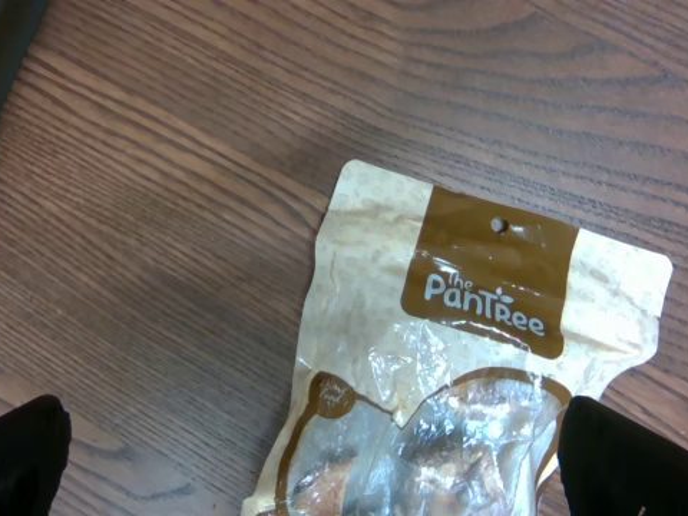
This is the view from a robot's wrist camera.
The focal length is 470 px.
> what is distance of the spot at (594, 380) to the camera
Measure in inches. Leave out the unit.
8.3
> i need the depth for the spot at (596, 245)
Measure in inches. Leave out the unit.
8.8
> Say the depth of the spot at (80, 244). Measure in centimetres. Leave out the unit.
23.2
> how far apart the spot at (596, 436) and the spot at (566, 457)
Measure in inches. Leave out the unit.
0.4
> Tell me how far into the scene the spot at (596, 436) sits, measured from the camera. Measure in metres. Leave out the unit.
0.080
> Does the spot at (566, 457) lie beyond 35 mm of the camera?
yes
